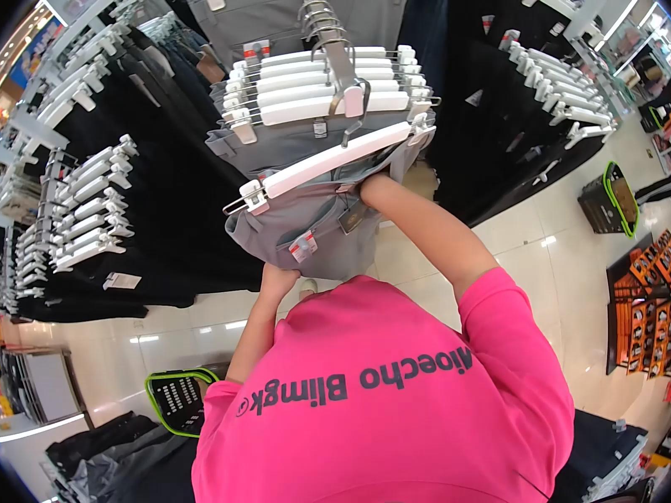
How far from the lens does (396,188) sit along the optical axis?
0.389m

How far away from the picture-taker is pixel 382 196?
0.401m

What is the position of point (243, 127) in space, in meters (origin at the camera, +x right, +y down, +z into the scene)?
(-0.124, -0.164, 0.301)

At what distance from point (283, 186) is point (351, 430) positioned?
0.808ft

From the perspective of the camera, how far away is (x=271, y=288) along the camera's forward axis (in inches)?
17.61

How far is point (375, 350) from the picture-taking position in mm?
238

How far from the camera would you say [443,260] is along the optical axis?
1.066ft

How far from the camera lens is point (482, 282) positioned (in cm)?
27.0

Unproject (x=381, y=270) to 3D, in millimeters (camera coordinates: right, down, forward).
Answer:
(248, 101, 1381)

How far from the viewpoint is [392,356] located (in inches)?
8.97

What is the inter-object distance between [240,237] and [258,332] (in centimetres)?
18.7

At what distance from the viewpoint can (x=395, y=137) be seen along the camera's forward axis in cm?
30.1

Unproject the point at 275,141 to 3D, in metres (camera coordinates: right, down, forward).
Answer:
(-0.091, -0.164, 0.355)

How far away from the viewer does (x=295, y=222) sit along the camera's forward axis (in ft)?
1.254
